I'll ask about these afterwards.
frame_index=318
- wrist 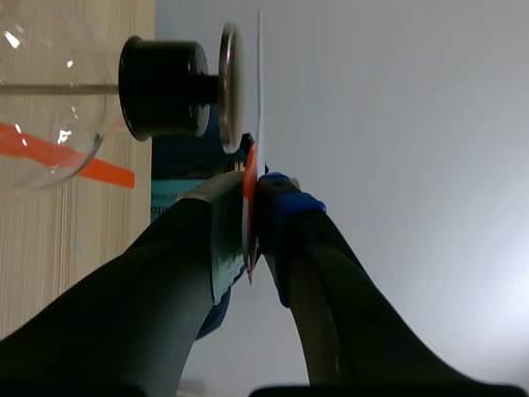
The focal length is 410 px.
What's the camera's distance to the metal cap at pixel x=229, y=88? 0.144 m.
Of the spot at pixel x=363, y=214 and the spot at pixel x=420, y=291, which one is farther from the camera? The spot at pixel x=420, y=291.
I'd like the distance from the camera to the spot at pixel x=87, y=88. 0.162 m.
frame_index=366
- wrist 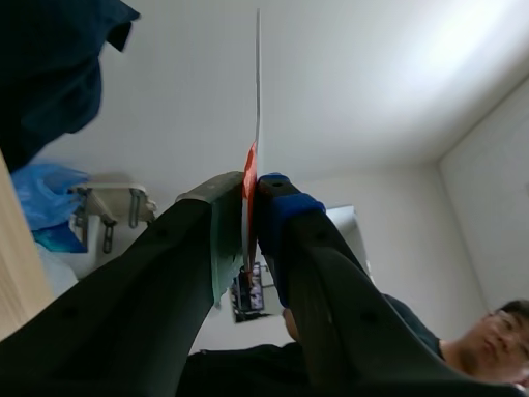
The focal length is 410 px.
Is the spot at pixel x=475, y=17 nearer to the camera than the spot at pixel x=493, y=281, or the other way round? The spot at pixel x=475, y=17.
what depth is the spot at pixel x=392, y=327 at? 0.065 m.
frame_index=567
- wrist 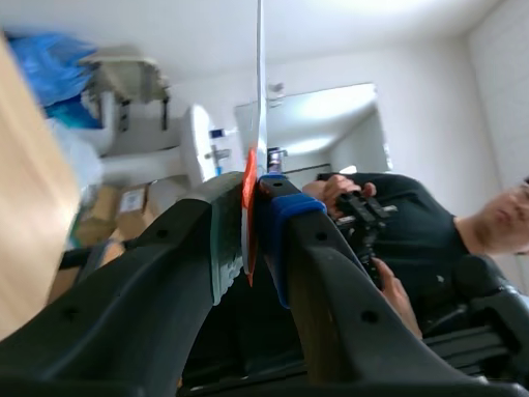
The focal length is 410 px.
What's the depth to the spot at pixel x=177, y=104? 2.341 m.
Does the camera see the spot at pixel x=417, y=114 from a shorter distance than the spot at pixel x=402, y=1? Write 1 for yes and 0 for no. 0
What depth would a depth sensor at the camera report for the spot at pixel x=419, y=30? 2.060 m.
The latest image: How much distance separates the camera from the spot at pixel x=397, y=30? 2.046 m.
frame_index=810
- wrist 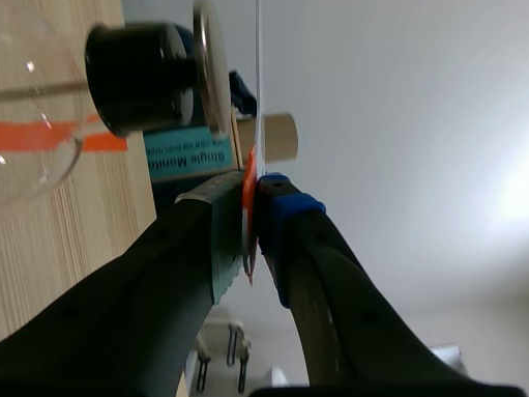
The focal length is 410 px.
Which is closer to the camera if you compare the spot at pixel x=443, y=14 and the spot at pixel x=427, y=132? The spot at pixel x=443, y=14.
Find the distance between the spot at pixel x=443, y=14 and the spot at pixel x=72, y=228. 0.949 m.
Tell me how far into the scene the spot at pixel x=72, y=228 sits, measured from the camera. 0.345 m.
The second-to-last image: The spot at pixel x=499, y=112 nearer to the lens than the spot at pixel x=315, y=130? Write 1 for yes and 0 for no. 1
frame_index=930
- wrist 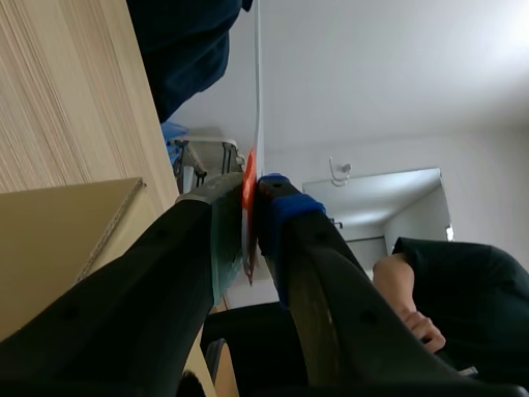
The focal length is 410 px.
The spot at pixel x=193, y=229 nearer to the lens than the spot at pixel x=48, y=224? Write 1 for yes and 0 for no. 1
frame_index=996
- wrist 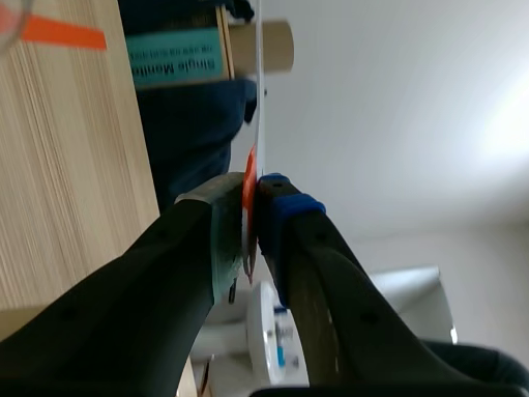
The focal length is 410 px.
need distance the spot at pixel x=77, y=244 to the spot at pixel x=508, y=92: 1.407 m.
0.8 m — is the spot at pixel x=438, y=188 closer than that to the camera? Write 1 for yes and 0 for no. 0
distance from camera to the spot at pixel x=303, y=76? 1.209 m.
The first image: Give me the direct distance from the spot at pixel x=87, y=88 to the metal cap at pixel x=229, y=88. 0.060 m.
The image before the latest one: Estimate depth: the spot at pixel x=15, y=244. 0.143 m.
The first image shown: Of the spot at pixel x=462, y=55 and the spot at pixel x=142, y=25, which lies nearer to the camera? The spot at pixel x=142, y=25.
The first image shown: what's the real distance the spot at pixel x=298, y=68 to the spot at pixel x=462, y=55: 0.391 m.
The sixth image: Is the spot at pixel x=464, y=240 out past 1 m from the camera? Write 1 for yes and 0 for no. 1
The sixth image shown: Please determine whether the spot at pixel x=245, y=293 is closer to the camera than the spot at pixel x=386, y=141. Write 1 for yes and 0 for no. 0
